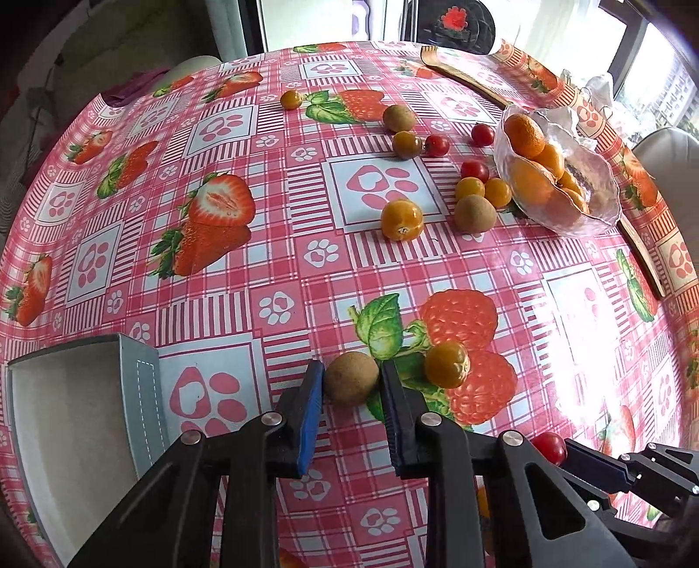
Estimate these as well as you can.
Which is nearest the camera out of the surface at (347, 347) and the surface at (179, 193)? Use a full sentence.
Comparing how far the surface at (347, 347) and the surface at (179, 193) are from the camera, the nearer is the surface at (347, 347).

Please tell me the depth of the surface at (364, 426) as seen from the camera. Use a full sentence.
The distance from the camera to the surface at (364, 426) is 4.7 inches.

Looking at this photo, what's the depth of the surface at (389, 218)? Use a full sentence.
The distance from the camera to the surface at (389, 218) comes out to 5.5 inches.

Checking: how far is the surface at (209, 170) from my camera right now? Use a full sentence.
The surface at (209, 170) is at a depth of 7.0 inches.

Depth of the surface at (149, 441) from the viewer? Use a full sentence.
In this image, the depth of the surface at (149, 441) is roughly 3.6 inches.

